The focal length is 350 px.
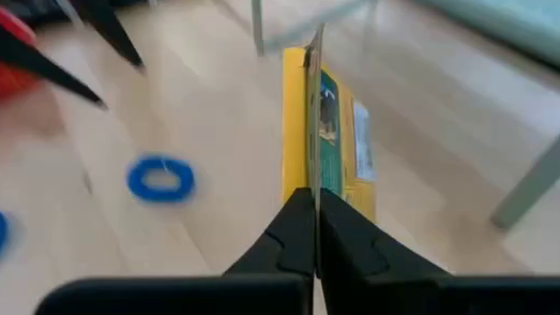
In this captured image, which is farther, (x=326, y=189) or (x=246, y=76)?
(x=246, y=76)

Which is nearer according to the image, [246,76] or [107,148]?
[107,148]

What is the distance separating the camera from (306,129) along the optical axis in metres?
0.112

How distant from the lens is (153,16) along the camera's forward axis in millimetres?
479

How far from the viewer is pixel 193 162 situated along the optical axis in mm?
319

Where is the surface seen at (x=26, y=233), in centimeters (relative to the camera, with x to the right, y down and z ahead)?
(-20.1, 6.0, 27.7)

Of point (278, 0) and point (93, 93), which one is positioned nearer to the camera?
point (93, 93)

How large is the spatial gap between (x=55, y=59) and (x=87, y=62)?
4.2cm

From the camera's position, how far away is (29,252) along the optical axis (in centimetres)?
26.7

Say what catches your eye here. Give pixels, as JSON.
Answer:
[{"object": "yellow crayon-like box", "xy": [326, 136]}]

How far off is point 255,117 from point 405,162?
15.2cm

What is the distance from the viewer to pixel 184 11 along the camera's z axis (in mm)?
486

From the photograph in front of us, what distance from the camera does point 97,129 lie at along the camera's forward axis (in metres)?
0.347

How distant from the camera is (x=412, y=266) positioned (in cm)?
6.1

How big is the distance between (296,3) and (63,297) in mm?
520

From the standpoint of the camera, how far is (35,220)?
0.284 meters

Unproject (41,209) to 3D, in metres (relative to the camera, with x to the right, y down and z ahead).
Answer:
(-0.198, 0.043, 0.290)

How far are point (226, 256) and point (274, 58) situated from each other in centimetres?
24.9
